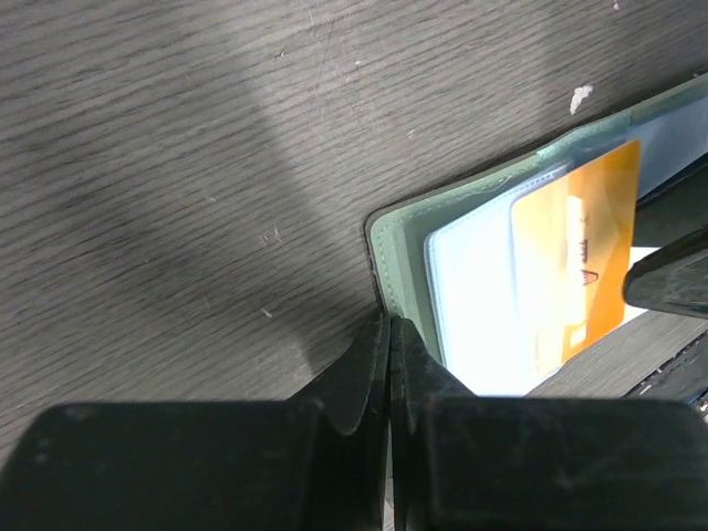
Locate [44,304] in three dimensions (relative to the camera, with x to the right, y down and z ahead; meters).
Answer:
(-0.065, 0.008, 0.106)

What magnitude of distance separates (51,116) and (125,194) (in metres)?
0.02

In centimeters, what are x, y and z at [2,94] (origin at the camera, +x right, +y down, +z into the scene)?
(-6.0, -3.0, 8.8)

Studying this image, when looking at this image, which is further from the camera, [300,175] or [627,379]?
[627,379]

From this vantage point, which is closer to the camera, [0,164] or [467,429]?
[467,429]

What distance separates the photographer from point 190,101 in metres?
0.10

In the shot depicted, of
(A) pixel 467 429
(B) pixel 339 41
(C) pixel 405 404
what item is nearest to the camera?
(A) pixel 467 429

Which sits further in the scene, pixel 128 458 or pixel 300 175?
pixel 300 175

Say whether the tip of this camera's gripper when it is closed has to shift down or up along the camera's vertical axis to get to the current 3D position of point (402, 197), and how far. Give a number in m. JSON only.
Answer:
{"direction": "up", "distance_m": 0.038}

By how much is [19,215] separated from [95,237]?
1.3cm

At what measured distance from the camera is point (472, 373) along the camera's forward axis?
0.17 m

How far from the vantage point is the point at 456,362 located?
0.16 meters

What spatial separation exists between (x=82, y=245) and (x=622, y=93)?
0.17 meters

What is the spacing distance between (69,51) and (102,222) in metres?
0.03

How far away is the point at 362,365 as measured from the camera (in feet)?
0.33

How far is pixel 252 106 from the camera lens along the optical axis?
0.11 meters

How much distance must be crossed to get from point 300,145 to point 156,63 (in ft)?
0.11

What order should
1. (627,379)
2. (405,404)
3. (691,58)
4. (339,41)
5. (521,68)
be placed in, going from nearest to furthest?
(405,404) < (339,41) < (521,68) < (691,58) < (627,379)

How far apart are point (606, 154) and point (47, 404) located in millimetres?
173

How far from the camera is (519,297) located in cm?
16.1

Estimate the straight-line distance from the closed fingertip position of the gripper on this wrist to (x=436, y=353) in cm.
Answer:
2.3

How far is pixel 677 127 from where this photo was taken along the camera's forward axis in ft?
0.56

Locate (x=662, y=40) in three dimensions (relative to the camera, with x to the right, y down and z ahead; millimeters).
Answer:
(105, -76, 152)

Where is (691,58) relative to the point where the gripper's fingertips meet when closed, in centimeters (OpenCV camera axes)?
(11.3, -9.5, 1.4)

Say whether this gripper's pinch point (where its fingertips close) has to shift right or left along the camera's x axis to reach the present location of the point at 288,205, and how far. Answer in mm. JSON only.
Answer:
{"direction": "left", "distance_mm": 26}

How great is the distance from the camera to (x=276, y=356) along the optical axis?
0.456ft

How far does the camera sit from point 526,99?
138 millimetres
